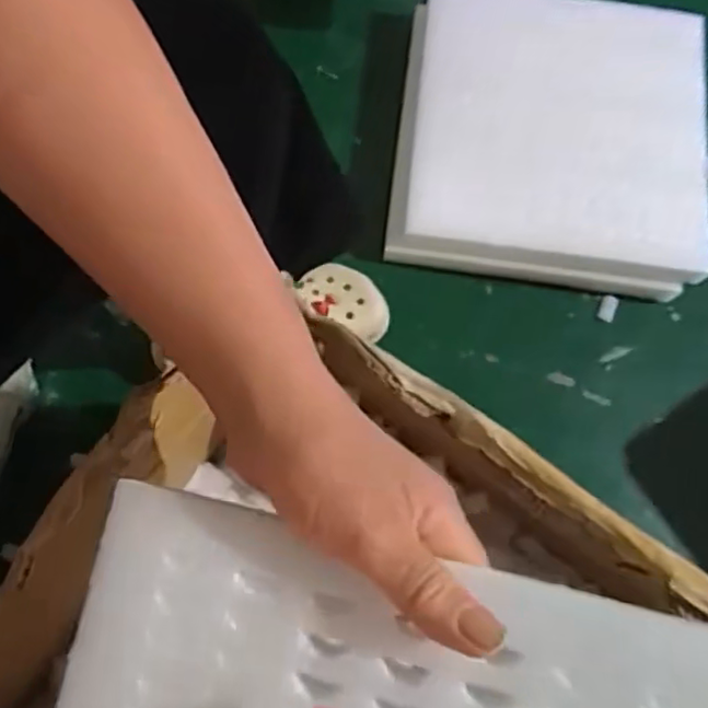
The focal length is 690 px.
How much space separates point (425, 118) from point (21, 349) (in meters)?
0.566

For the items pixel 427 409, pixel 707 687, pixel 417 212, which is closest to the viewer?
pixel 707 687

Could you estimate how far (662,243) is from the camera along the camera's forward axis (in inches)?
30.82

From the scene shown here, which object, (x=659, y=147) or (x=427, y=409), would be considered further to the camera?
(x=659, y=147)

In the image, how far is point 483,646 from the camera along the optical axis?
0.239 meters

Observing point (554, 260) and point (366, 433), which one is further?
point (554, 260)

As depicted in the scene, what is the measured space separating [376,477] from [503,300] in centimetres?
59.3

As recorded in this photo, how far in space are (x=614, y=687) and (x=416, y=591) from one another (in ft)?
0.245

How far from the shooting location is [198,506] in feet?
0.914

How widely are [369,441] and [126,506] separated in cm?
10.4

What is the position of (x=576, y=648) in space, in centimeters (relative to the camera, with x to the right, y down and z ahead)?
(7.8, 10.5, 25.8)

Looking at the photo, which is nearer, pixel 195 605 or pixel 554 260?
pixel 195 605

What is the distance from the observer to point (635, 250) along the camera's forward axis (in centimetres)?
78.0

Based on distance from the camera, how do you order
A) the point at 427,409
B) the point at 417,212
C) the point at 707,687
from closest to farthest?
1. the point at 707,687
2. the point at 427,409
3. the point at 417,212

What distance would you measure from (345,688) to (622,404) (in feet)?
2.014

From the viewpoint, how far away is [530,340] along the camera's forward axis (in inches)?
31.91

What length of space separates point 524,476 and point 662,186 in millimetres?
561

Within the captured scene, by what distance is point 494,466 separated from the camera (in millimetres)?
381

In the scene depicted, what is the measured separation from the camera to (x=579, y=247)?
776mm

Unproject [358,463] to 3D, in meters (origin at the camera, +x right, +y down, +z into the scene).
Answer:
(0.001, 0.040, 0.254)

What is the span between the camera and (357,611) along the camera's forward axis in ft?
0.885

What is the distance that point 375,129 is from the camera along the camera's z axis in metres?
0.887

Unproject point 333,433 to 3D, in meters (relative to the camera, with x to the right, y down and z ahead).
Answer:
(-0.008, 0.029, 0.256)
